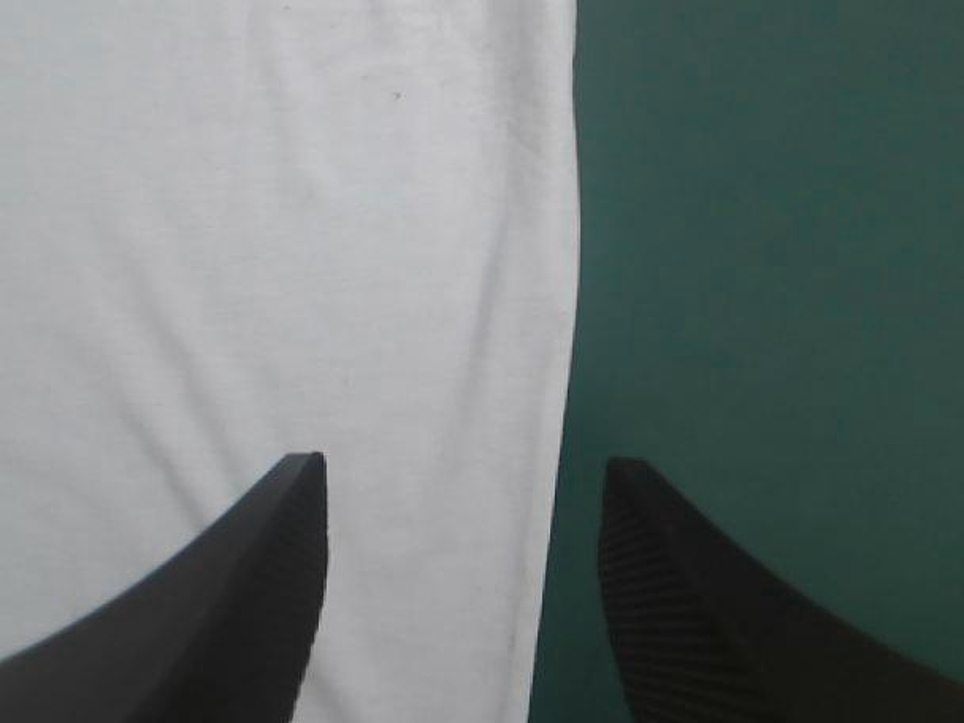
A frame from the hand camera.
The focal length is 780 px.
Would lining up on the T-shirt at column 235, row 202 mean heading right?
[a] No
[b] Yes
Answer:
[a] No
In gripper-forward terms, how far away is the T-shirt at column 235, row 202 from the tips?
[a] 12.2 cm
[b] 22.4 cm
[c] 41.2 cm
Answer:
[b] 22.4 cm
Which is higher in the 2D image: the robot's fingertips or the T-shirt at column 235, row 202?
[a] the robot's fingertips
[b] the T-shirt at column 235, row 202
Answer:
[b] the T-shirt at column 235, row 202
